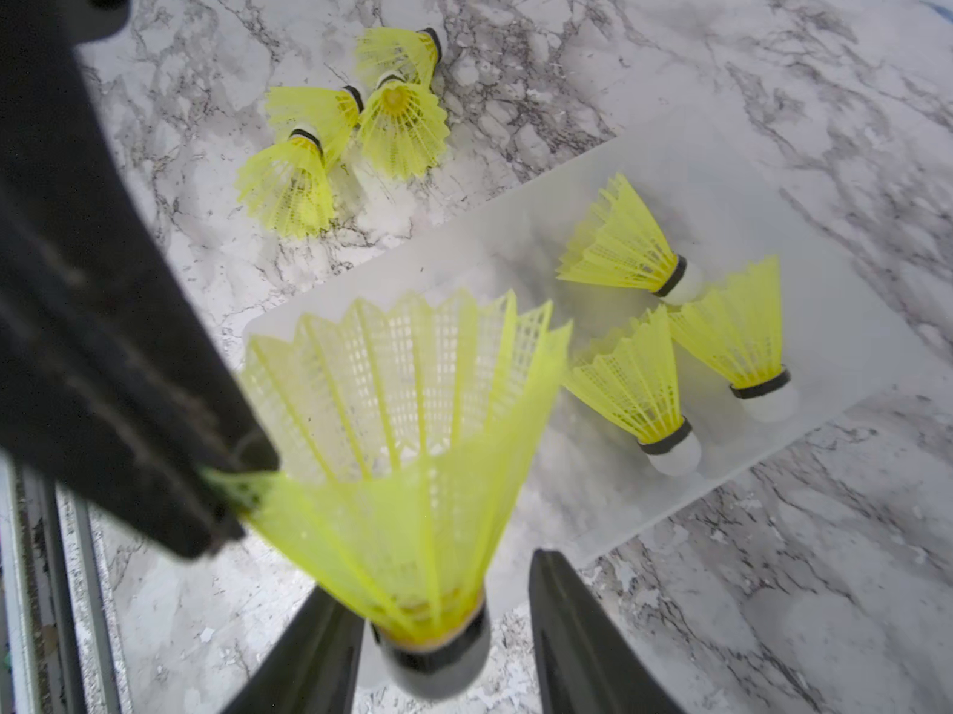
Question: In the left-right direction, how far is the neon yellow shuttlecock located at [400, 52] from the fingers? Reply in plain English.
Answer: With respect to the gripper tips, the lateral displacement of the neon yellow shuttlecock located at [400, 52] is 1.2 in left.

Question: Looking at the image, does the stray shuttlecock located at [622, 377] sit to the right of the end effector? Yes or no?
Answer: yes

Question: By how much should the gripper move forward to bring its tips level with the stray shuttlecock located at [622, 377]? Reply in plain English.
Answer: The approach depth from the fingertips to the stray shuttlecock located at [622, 377] is about 4.2 in.

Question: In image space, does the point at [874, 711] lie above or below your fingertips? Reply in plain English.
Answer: The point at [874, 711] appears below the fingertips in the photo.

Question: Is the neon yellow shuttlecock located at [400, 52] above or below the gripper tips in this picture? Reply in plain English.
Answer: The neon yellow shuttlecock located at [400, 52] appears above the gripper tips in the picture.

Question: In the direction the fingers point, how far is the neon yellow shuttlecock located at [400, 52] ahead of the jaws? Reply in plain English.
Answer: In the gripper's forward direction, the gap from the tips to the neon yellow shuttlecock located at [400, 52] measures 11.1 in.

